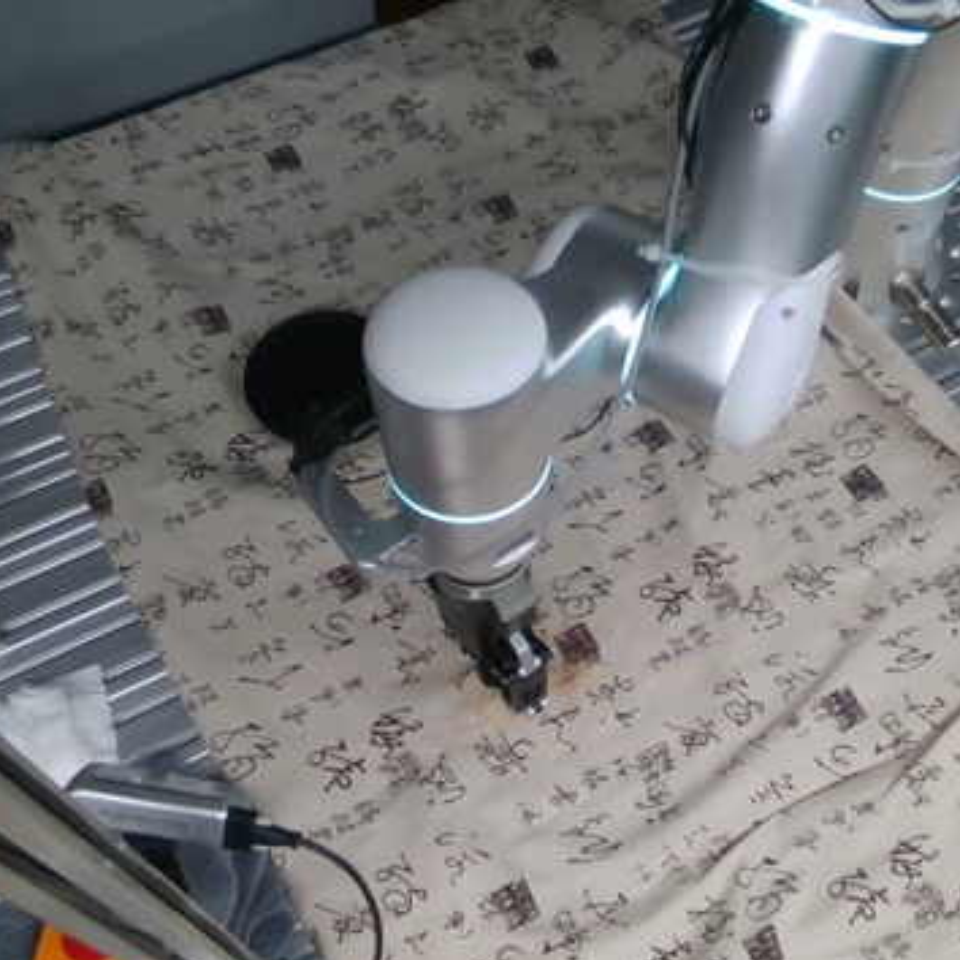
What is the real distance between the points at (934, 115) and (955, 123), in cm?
2.4
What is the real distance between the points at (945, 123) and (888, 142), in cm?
4.8
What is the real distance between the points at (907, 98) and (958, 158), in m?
0.094
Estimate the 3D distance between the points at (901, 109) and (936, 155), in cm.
6.0
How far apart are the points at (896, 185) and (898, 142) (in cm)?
5.0
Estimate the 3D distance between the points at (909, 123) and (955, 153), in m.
0.063
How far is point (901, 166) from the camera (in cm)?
104.6
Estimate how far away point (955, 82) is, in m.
0.964
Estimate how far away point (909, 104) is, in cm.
99.1
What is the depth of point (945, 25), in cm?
92.0
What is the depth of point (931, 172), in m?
1.053
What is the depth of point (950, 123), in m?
1.003
